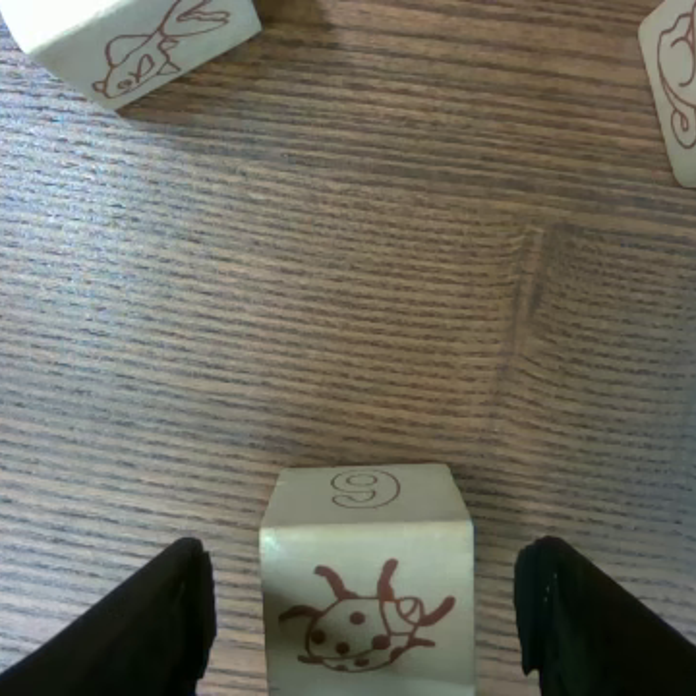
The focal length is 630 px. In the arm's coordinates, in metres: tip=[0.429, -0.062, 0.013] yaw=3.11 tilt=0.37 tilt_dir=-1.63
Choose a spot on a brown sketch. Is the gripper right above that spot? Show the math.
Brown sketch: pixel (358, 631)
Where the gripper would land: (368, 572)
Offset right in the image ~ -0.001 m
Offset up in the image ~ -0.005 m
Image right, in the arm's axes = (cos(yaw), sin(yaw)) = (cos(3.11), sin(3.11)) = (-1.000, 0.032)
Image up, in the arm's axes = (-sin(yaw), cos(yaw)) = (-0.032, -1.000)
Move = offset right * image right + offset up * image up = -0.001 * (-1.000, 0.032) + (-0.005) * (-0.032, -1.000) = (0.001, 0.005) m
Target = tip + move = (0.429, -0.062) + (0.001, 0.005) = (0.430, -0.057) m
Distance to move = sqrt(0.001**2 + 0.005**2) = 0.005 m
Lined up (within 0.02 m)? 0.005 < 0.02, so yes
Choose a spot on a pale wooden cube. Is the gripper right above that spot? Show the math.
Pale wooden cube: pixel (366, 524)
Where the gripper would land: (368, 572)
Offset right in the image ~ 0.000 m
Offset up in the image ~ 0.009 m
Image right, in the arm's axes = (cos(yaw), sin(yaw)) = (cos(3.11), sin(3.11)) = (-1.000, 0.032)
Image up, in the arm's axes = (-sin(yaw), cos(yaw)) = (-0.032, -1.000)
Move = offset right * image right + offset up * image up = 0.000 * (-1.000, 0.032) + 0.009 * (-0.032, -1.000) = (0.000, -0.009) m
Target = tip + move = (0.429, -0.062) + (0.000, -0.009) = (0.429, -0.071) m
Distance to move = sqrt(0.000**2 + (-0.009)**2) = 0.009 m
Lined up (within 0.02 m)? 0.009 < 0.02, so yes
